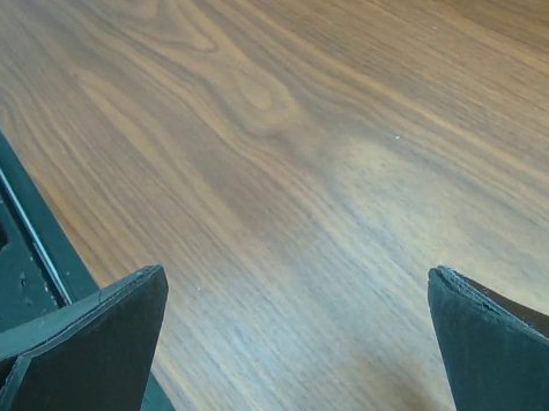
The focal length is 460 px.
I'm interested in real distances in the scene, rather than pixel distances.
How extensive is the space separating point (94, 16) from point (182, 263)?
287mm

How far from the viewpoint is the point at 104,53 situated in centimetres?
41.9

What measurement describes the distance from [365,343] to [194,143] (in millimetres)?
189

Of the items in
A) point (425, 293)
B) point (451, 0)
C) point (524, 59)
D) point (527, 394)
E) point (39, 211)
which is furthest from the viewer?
point (39, 211)

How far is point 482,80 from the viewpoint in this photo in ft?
0.944

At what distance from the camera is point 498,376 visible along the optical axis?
9.3cm

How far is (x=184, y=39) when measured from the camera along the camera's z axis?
1.288ft

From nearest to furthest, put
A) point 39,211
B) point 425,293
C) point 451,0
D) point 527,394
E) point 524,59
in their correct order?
point 527,394, point 425,293, point 524,59, point 451,0, point 39,211

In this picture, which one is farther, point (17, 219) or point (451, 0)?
point (17, 219)

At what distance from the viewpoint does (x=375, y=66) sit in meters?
0.319

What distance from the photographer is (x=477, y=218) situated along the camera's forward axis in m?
0.251

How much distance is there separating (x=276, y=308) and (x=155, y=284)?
137mm

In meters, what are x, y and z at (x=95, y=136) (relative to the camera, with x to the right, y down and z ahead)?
(-0.144, -0.055, 0.376)

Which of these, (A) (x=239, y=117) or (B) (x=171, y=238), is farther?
(A) (x=239, y=117)

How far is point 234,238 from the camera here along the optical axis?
296mm

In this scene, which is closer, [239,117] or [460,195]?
[460,195]

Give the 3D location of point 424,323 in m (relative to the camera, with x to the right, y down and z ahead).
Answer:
(0.080, 0.063, 0.237)

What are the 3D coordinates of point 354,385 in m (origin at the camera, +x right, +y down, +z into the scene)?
(0.042, 0.095, 0.235)

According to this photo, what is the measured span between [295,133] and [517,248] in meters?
0.158

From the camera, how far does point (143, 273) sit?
0.445 ft

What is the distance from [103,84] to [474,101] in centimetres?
30.0

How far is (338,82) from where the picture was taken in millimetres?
323

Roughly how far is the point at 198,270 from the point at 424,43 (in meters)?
0.219
